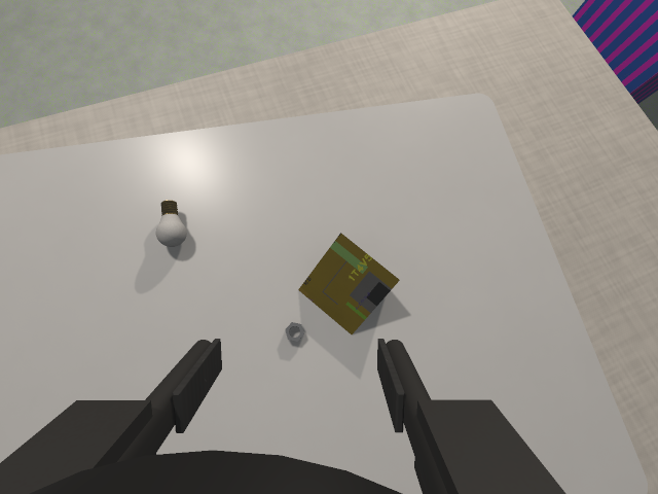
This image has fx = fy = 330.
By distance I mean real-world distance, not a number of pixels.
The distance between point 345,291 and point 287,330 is 0.052 m.
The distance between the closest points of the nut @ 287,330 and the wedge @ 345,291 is 0.019 m.
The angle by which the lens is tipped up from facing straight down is 17 degrees.
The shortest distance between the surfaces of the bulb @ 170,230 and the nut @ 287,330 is 0.104 m.
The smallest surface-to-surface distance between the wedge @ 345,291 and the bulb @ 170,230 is 0.097 m.
